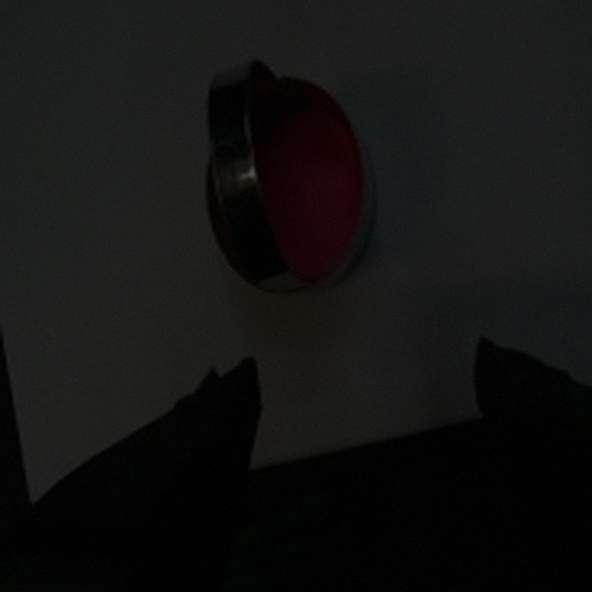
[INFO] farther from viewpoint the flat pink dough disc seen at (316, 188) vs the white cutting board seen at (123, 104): the white cutting board
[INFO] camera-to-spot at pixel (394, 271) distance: 19.3 centimeters
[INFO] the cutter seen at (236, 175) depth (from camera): 13.6 centimeters
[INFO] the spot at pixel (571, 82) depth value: 17.3 centimeters
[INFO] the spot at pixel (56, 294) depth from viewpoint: 23.9 centimeters
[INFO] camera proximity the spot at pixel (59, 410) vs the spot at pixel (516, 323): the spot at pixel (516, 323)
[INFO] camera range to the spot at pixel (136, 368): 22.7 centimeters
